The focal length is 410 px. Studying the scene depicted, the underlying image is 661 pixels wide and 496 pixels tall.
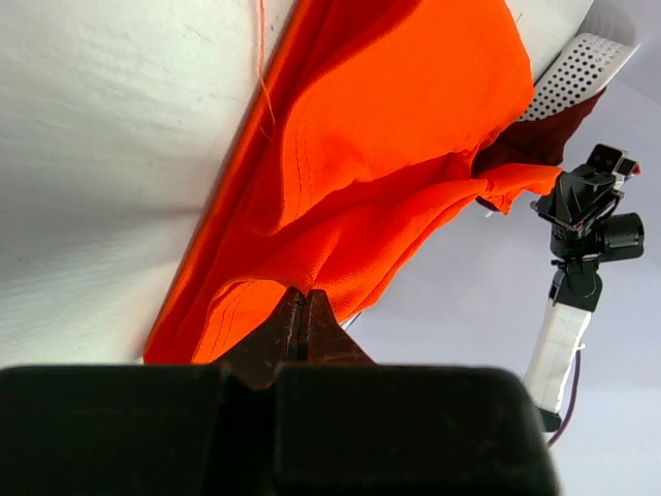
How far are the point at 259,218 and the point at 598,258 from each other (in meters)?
0.65

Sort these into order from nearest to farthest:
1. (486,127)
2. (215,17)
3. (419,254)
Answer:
(215,17) → (486,127) → (419,254)

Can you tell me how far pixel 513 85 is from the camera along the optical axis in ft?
1.26

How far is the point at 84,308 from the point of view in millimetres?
126

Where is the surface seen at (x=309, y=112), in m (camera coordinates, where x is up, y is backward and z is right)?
(0.050, -0.146, -0.005)

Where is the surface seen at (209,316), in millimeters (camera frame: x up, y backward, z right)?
(-27, -169, -47)

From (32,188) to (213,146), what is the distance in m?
0.05

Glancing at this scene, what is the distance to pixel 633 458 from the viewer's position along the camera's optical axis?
0.86m

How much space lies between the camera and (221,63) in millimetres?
101

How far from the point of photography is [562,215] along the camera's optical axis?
1.854ft

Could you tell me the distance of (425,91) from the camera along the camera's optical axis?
0.741 ft

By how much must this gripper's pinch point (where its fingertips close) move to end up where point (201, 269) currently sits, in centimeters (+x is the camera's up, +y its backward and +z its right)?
(1.0, -1.6, -4.4)

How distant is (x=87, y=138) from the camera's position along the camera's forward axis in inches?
3.38

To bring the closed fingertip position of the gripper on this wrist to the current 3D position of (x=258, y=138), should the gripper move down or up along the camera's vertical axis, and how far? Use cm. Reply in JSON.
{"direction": "up", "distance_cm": 5.5}

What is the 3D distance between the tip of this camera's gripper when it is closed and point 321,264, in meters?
0.03

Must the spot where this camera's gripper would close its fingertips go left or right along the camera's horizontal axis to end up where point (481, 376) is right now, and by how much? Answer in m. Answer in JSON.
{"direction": "right", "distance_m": 0.019}

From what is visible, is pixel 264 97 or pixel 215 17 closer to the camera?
pixel 215 17

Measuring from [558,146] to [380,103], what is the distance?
0.58 metres

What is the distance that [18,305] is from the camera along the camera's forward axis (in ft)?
0.34

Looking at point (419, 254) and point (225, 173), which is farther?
point (419, 254)

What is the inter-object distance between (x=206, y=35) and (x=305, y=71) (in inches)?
1.87

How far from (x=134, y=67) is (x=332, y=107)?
8.6 centimetres

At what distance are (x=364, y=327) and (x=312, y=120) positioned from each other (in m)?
0.98

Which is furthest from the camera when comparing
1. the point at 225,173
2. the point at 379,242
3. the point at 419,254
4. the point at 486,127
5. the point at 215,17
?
the point at 419,254

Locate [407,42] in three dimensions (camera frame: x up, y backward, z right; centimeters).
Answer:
(8.7, -16.8, 3.5)

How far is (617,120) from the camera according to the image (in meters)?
0.80
